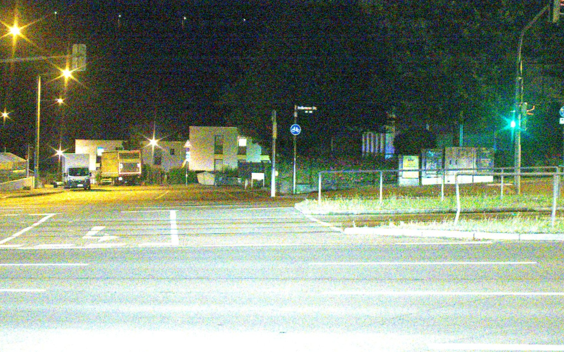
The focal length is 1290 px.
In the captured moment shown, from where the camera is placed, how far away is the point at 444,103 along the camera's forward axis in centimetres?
4993

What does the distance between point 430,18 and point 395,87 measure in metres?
3.03

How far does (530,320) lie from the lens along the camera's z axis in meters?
12.1

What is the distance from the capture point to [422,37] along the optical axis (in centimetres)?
4845

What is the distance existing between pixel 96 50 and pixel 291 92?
9898 millimetres

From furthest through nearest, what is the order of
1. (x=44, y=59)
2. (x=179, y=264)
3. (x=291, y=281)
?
1. (x=44, y=59)
2. (x=179, y=264)
3. (x=291, y=281)

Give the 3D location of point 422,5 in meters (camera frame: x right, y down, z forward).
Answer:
(5.46, -6.60, 50.12)

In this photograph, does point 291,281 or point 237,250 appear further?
point 237,250

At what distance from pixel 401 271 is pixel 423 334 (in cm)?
521

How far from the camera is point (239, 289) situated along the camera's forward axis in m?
14.5

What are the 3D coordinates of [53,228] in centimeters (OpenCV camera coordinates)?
(-473, 109, 2656)

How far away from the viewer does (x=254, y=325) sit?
38.3ft

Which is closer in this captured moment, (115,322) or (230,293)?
(115,322)

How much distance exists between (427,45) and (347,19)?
20.7 feet

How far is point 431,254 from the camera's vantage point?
1855 cm

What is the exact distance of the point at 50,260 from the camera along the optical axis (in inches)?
712

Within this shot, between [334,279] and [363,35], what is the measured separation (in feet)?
135

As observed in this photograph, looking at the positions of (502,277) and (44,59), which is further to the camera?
(44,59)

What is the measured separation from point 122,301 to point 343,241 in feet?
26.3

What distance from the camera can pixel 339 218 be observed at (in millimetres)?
28106

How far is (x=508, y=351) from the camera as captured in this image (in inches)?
407

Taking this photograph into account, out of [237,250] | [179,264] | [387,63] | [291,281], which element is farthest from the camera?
[387,63]

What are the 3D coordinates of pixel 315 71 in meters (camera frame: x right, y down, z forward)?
(1.42, -4.45, 54.97)
